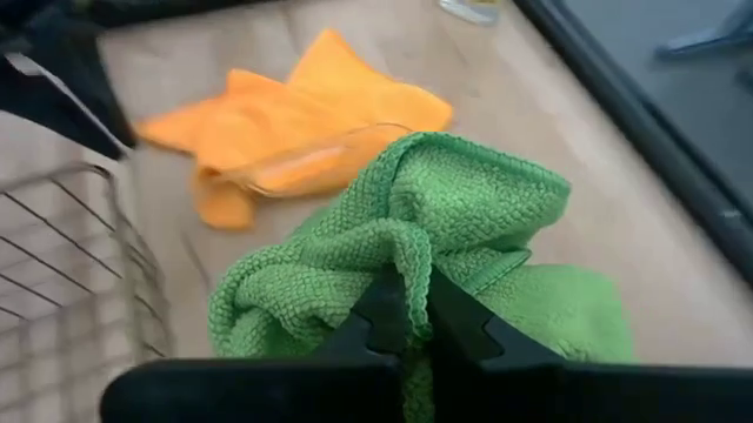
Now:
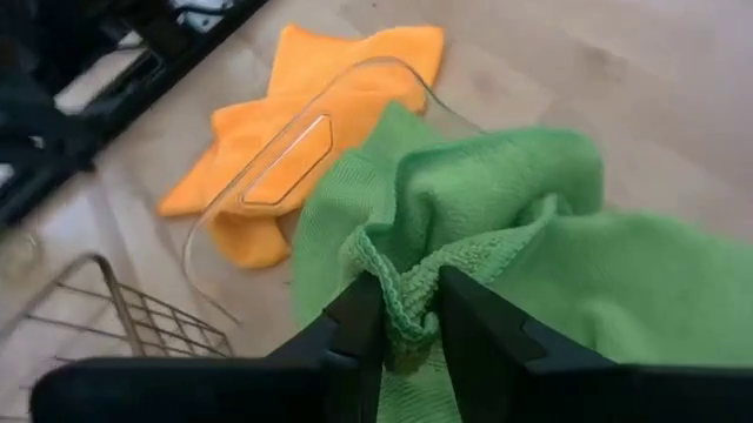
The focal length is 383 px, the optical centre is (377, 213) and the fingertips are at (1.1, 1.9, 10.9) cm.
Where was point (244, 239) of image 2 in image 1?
[220, 198]
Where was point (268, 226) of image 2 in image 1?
[245, 197]
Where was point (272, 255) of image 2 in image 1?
[238, 222]
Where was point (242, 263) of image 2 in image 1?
[208, 218]
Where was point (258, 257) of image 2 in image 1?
[224, 219]
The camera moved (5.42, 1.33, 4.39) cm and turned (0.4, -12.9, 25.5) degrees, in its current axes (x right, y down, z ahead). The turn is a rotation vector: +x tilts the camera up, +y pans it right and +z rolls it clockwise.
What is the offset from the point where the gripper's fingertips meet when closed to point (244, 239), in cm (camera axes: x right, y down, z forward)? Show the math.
Match in image 1: (220, 198)
Lens distortion: small
Without the rotation = (220, 198) rotated by (-0.4, 12.9, -25.5) degrees = (320, 248)
Shift in x = 320 - 244 = 76 px
Pixels from centre = 320 - 377 = -57 px
Depth = (focal length * move right - pixels from centre * move ahead) / shift = (383 * 5.42 - (-57) * 4.39) / 76 = (2075.86 - (-250.23)) / 76 = 2326.09 / 76 = 30.6 cm
Right of the camera = (x - centre x) * depth / focal length = (244 - 377) * 30.6 / 383 = -10.6 cm
Down from the camera = (y - centre y) * depth / focal length = (239 - 213) * 30.6 / 383 = 2.1 cm
Offset = (right, down, depth) - fingertips = (-10.6, 2.1, 30.6) - (1.1, 1.9, 10.9) = (-11.7, 0.2, 19.7) cm
Is that point where the fingertips would close? no
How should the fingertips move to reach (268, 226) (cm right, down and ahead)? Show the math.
Match in image 1: (245, 197)
Lens distortion: small
Without the rotation = (245, 197) rotated by (-0.4, 12.9, -25.5) degrees = (339, 238)
Shift in x = 339 - 268 = 71 px
Pixels from centre = 339 - 377 = -38 px
Depth = (focal length * move right - pixels from centre * move ahead) / shift = (383 * 5.42 - (-38) * 4.39) / 71 = (2075.86 - (-166.82)) / 71 = 2242.68 / 71 = 31.6 cm
Right of the camera = (x - centre x) * depth / focal length = (268 - 377) * 31.6 / 383 = -9.0 cm
Down from the camera = (y - centre y) * depth / focal length = (226 - 213) * 31.6 / 383 = 1.1 cm
Offset = (right, down, depth) - fingertips = (-9.0, 1.1, 31.6) - (1.1, 1.9, 10.9) = (-10.1, -0.8, 20.7) cm
Is that point where the fingertips would close? no
